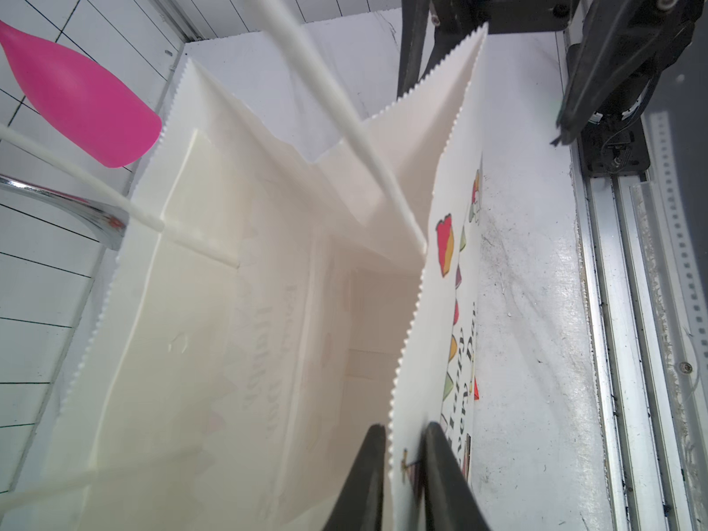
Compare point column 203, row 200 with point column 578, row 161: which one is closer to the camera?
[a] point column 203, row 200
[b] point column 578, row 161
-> [a]
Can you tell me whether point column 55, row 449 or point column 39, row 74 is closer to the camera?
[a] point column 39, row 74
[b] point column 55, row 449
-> [b]
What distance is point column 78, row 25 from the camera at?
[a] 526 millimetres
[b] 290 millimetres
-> [a]
